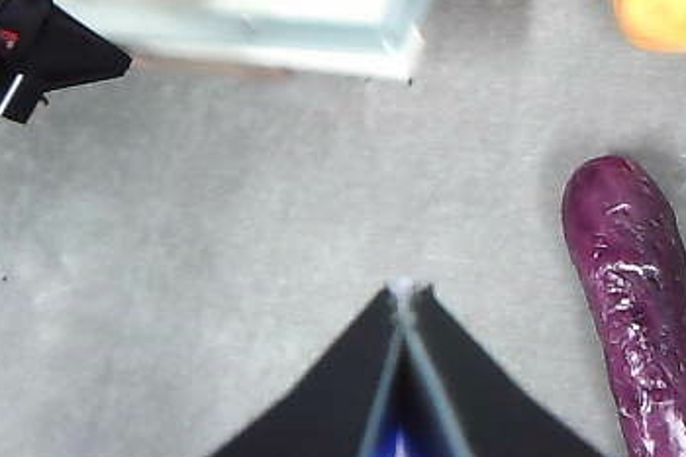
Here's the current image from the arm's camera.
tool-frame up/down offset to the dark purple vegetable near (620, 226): down: 8.5 centimetres
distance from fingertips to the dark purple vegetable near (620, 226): 22.6 centimetres
